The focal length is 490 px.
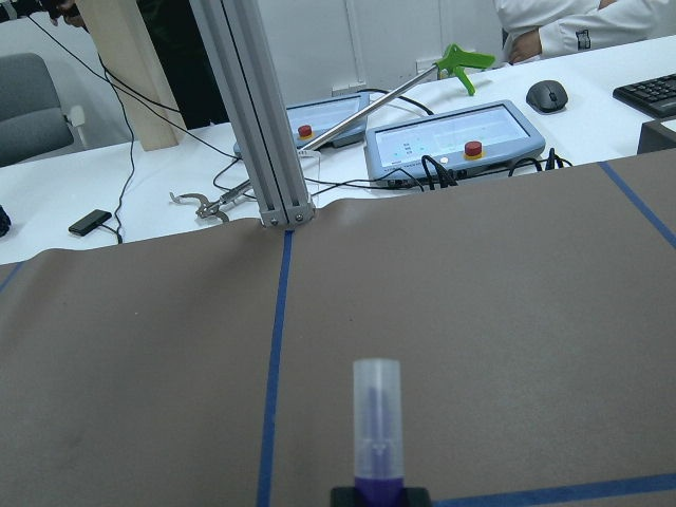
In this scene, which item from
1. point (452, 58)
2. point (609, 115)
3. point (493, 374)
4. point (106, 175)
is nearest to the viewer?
point (493, 374)

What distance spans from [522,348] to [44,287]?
2.030 feet

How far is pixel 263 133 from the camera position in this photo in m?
0.562

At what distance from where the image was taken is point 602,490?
1.041 feet

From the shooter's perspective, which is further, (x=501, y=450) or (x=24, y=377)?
(x=24, y=377)

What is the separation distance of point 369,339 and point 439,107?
819 mm

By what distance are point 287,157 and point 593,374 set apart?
1.276 feet

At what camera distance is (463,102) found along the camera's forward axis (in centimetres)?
113.5

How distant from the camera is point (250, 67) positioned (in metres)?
0.518

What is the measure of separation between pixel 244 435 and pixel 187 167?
2.981 ft

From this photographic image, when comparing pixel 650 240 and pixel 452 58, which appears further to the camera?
pixel 452 58

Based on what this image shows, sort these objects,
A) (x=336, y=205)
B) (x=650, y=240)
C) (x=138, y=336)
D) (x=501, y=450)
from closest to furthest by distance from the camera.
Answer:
(x=501, y=450) → (x=650, y=240) → (x=138, y=336) → (x=336, y=205)

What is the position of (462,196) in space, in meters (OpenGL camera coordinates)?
(0.163, 0.072, -0.641)

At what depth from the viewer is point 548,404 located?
37.6 centimetres

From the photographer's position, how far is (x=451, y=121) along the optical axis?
40.08 inches

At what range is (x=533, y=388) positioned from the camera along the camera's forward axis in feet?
1.279

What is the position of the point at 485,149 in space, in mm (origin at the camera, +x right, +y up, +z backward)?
(269, 187, -891)

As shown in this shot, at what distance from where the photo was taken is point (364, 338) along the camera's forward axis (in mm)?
472

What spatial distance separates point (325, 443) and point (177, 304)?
0.910 feet

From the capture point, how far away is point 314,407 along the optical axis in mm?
418

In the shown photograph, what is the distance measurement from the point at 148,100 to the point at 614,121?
101.4cm

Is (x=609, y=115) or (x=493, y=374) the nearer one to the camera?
(x=493, y=374)

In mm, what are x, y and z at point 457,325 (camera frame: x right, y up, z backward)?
(113, -70, -460)
